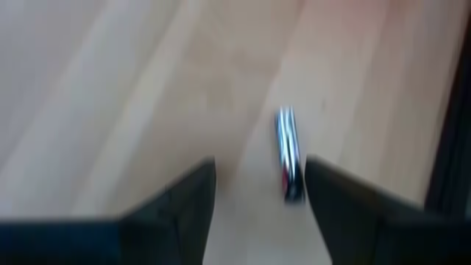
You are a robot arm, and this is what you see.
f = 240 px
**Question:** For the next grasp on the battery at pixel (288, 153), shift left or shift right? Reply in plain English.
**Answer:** From the hand's current position, the battery at pixel (288, 153) is to the right.

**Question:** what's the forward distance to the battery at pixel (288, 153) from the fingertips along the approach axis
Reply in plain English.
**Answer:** Measured along the approach axis, the fingertips are short of the battery at pixel (288, 153) by 1.2 centimeters.

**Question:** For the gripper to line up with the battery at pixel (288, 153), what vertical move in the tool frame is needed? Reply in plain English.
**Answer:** To bring the jaws onto the battery at pixel (288, 153) vertically in the wrist view, the gripper should travel 0.4 centimeters up.

